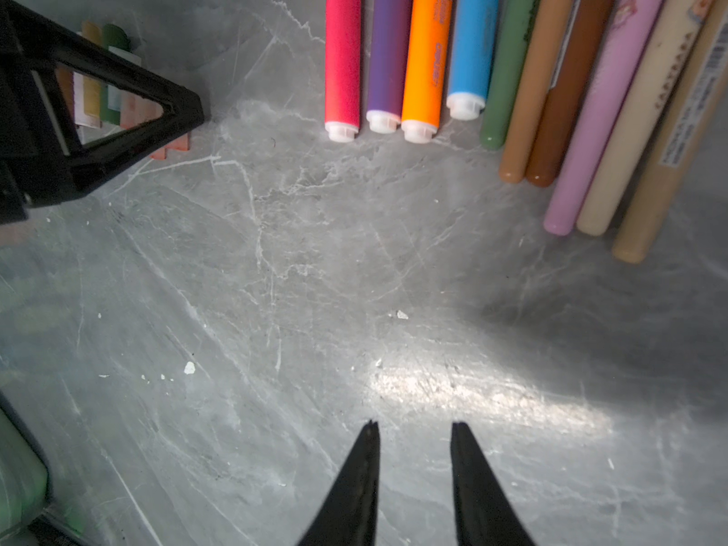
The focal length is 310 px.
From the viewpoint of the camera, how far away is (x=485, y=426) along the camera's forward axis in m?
0.133

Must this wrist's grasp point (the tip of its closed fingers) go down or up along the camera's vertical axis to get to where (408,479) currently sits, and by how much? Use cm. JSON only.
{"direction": "down", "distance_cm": 5.1}

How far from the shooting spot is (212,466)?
0.806 feet

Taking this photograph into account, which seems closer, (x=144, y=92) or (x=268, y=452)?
(x=144, y=92)

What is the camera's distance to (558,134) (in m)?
0.097

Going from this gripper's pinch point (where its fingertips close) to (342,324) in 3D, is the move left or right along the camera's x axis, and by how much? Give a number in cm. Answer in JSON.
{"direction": "left", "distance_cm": 2.4}

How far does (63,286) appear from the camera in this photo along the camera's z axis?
1.087 feet

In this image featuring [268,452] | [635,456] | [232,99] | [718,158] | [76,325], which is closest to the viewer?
[718,158]

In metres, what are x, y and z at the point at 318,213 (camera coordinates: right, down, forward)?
(-0.022, -0.030, 0.166)

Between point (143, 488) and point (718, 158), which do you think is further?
point (143, 488)

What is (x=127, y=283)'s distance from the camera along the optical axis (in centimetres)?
27.4

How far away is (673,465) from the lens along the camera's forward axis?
0.097 meters

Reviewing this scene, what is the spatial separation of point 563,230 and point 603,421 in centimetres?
7.2

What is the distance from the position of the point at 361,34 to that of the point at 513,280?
0.127m

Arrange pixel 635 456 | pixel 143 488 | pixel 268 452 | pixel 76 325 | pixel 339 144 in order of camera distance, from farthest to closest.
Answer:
pixel 76 325 → pixel 143 488 → pixel 268 452 → pixel 339 144 → pixel 635 456

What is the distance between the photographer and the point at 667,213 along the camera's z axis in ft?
0.292

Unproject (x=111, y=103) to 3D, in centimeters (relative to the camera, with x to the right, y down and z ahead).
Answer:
(-16.2, -10.4, 22.7)

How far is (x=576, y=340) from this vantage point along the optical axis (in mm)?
109

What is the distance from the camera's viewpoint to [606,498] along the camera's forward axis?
4.34 inches

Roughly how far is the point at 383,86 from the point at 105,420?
36.7 cm

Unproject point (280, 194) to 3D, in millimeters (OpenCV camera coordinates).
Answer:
(-44, -41, 179)

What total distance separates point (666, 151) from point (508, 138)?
0.160ft

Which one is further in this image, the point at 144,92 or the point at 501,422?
the point at 144,92

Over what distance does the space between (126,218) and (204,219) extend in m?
0.090

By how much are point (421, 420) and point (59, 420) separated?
0.411 m

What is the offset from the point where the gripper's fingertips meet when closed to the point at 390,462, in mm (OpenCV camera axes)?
(0, 45, 68)

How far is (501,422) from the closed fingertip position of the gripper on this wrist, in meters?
0.059
